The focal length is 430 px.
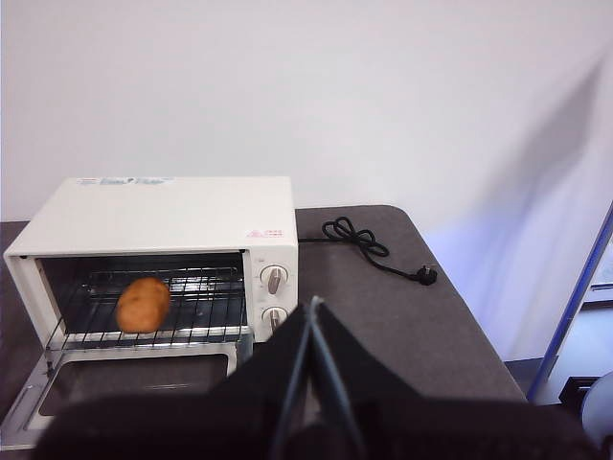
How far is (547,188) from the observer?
3.760 feet

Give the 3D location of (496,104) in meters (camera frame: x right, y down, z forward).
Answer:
(0.416, -0.282, 0.990)

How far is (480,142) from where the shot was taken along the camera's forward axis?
1.038 m

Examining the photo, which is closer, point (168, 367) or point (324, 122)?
point (168, 367)

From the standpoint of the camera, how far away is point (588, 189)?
1171mm

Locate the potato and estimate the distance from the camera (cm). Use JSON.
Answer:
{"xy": [144, 305], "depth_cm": 56.4}

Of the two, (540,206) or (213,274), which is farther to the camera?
(540,206)

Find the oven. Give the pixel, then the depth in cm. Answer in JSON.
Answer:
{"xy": [163, 205], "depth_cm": 63.7}

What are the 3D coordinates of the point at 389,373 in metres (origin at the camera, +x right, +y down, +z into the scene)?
(0.015, 0.029, 0.088)

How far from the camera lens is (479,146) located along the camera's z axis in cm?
104.3

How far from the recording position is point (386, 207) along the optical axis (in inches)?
42.96

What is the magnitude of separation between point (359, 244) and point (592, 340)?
4.426ft

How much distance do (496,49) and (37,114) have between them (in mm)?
943

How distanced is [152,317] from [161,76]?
0.505m

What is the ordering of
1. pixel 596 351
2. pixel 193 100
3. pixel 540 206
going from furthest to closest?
pixel 596 351 > pixel 540 206 > pixel 193 100

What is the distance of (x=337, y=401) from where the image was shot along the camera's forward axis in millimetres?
87

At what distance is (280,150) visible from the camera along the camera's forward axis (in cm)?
97.2

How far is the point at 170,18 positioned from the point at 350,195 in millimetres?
541

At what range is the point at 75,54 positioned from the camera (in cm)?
79.9
